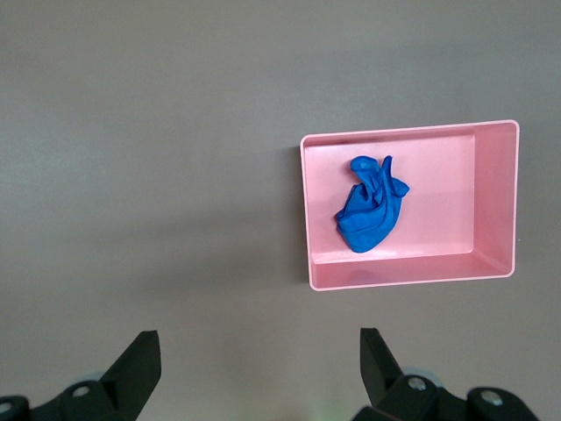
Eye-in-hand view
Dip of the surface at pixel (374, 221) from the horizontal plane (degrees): 21
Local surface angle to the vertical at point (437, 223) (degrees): 89
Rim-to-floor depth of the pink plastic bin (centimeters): 9
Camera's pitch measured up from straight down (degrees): 9
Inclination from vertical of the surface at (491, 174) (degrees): 4
